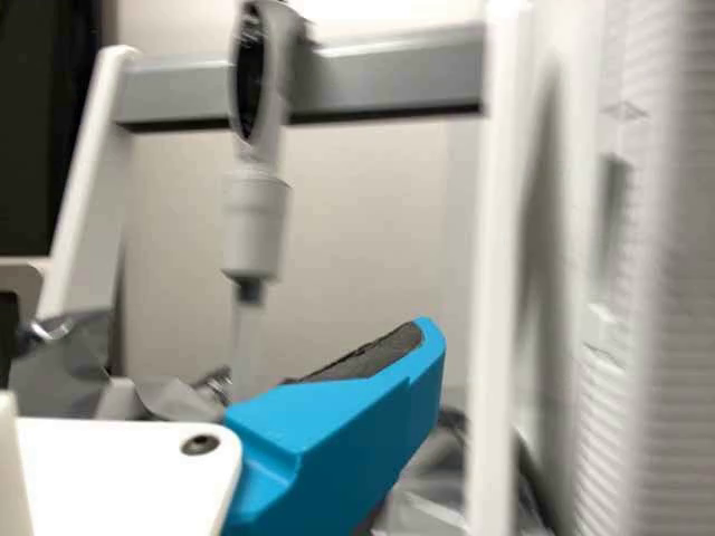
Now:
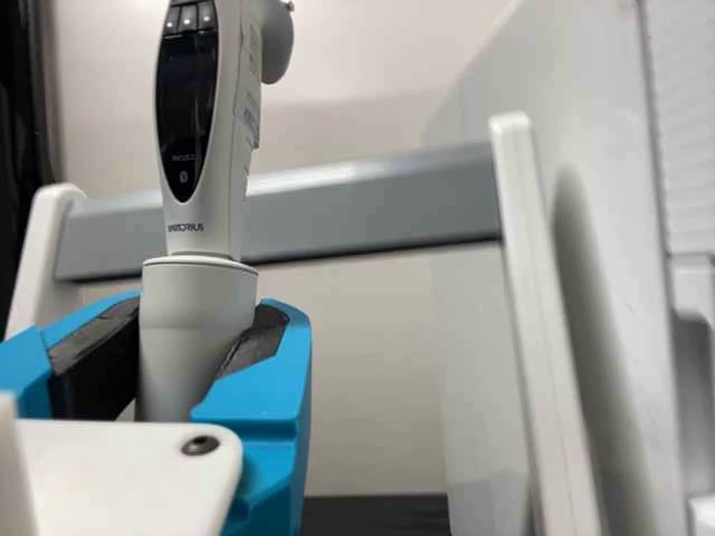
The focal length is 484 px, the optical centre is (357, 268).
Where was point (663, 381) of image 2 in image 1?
[589, 220]
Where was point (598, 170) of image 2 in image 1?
[573, 47]
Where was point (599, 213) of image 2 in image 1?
[569, 87]
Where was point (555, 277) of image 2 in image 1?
[519, 135]
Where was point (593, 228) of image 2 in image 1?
[563, 101]
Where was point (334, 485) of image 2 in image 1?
hidden
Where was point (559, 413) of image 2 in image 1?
[500, 239]
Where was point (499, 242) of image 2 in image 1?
[481, 109]
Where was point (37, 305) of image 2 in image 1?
[98, 139]
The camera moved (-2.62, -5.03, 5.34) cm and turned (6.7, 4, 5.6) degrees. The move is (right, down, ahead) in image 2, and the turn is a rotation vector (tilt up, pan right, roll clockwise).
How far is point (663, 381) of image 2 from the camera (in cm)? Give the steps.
Match in image 1: (589, 220)
Lens distortion: small
Without the rotation = (589, 220) rotated by (-6.7, -4, -5.6) degrees = (544, 257)
Shift in y = 257 − 381 = -124 px
Pixels from centre = 257 − 268 = -11 px
Depth = (focal length × move down − pixels from centre × move ahead) / shift = (484 × (-5.03) − (-11) × 5.34) / (-124) = (-2434.52 − (-58.74)) / (-124) = -2375.78 / (-124) = 19.2 cm
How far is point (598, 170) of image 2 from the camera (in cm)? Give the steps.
Match in image 1: (573, 47)
Lens distortion: small
Without the rotation = (573, 47) rotated by (-6.7, -4, -5.6) degrees = (507, 100)
Shift in x = 507 − 598 = -91 px
Pixels from centre = 507 − 357 = 150 px
Depth = (focal length × move right − pixels from centre × move ahead) / shift = (484 × (-2.62) − 150 × 5.34) / (-91) = (-1268.08 − 801) / (-91) = -2069.08 / (-91) = 22.7 cm
